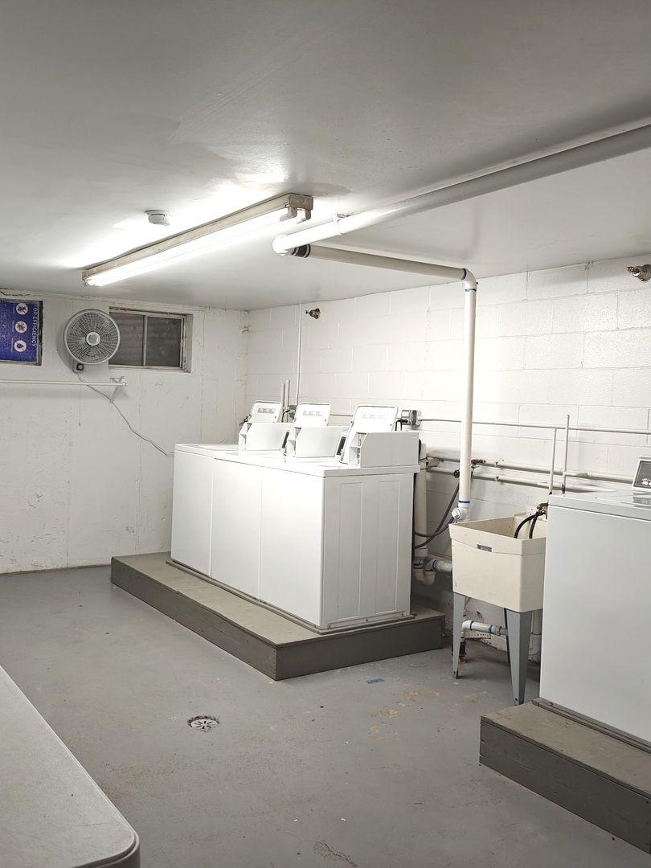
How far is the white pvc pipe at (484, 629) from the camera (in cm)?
432.2
